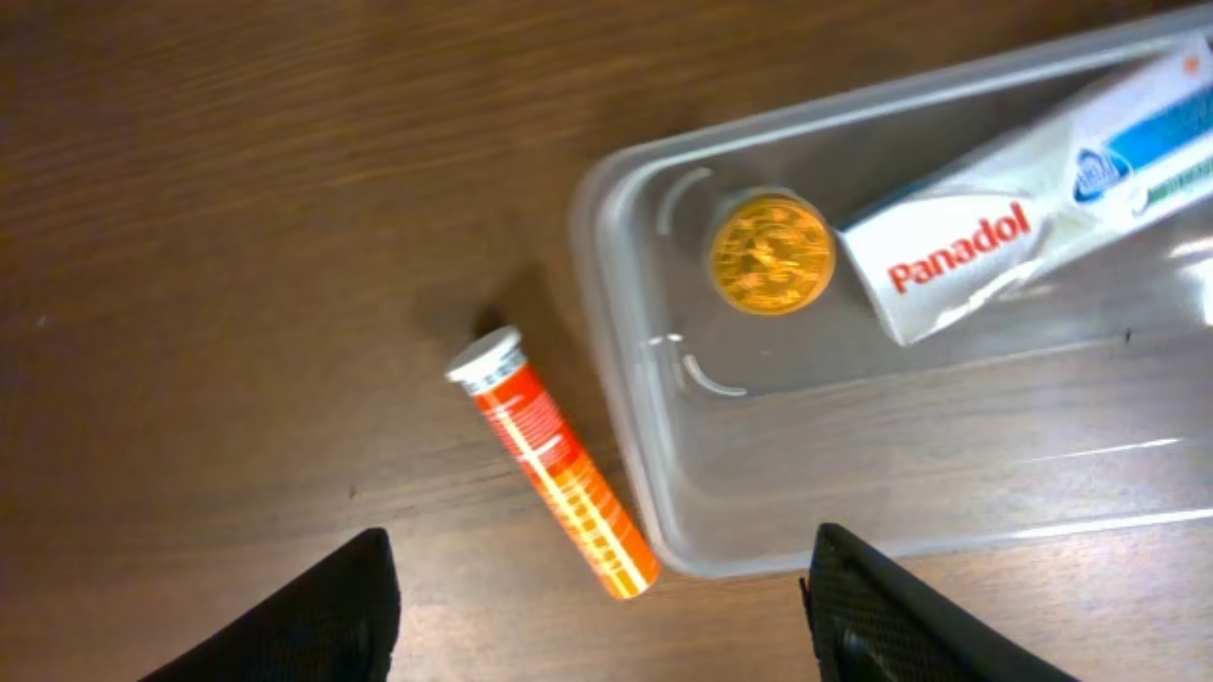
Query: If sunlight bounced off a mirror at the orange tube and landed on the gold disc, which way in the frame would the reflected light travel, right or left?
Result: right
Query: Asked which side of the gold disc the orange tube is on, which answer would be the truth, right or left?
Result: left
